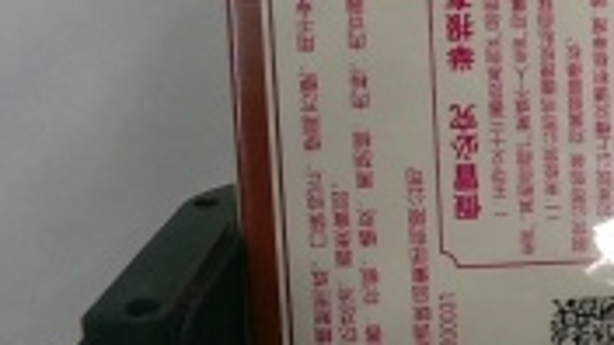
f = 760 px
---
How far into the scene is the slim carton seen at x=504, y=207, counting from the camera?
About 2.8 in
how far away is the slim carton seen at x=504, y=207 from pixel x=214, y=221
About 1.2 in
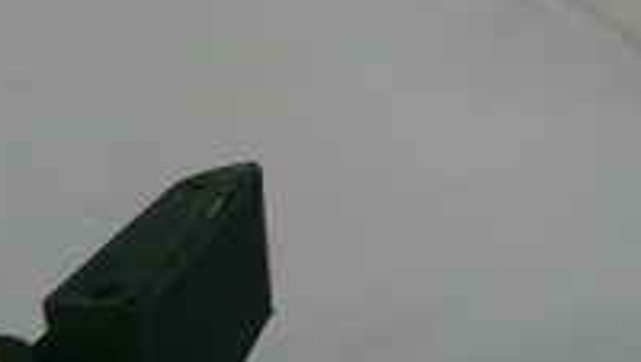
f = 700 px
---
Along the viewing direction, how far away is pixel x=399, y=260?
About 8.1 in
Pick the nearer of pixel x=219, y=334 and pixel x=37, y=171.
Pixel x=219, y=334
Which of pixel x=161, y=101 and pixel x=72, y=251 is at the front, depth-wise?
Pixel x=72, y=251
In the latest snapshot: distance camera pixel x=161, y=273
About 2.9 in
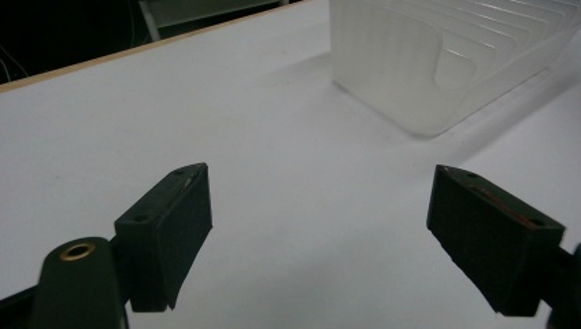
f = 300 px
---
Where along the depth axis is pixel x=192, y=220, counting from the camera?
About 3.2 in
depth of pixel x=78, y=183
About 9.1 in
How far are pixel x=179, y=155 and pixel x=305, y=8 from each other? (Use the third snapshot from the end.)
About 2.3 in
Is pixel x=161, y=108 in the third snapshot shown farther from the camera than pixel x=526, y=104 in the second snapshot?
Yes
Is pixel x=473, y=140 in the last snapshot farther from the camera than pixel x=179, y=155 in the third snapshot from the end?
Yes
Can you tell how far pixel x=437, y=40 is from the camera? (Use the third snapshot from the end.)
About 2.8 in
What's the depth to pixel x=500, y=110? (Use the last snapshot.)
About 10.7 in
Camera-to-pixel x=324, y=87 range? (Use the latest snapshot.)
About 12.1 in
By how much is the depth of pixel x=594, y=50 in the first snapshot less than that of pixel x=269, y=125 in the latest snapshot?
7.9 in
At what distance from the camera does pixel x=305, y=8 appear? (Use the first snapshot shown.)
About 2.9 in
